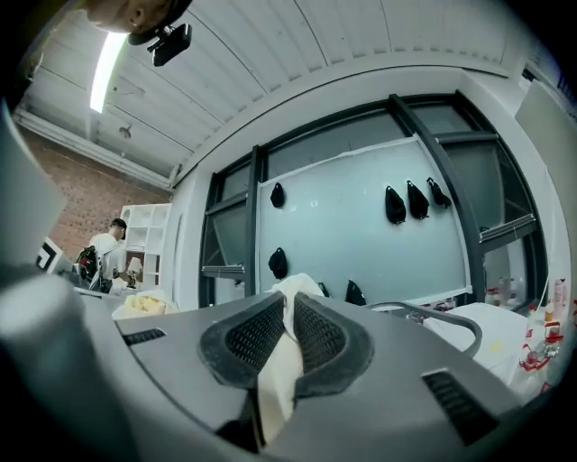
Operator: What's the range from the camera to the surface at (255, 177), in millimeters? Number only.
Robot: 1455
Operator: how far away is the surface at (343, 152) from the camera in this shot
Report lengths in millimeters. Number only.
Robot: 1081
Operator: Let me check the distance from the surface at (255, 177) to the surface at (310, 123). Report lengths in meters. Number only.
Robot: 0.871
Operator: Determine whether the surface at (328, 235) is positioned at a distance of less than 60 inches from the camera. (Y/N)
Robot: Y
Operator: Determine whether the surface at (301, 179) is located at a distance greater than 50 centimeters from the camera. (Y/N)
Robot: Y
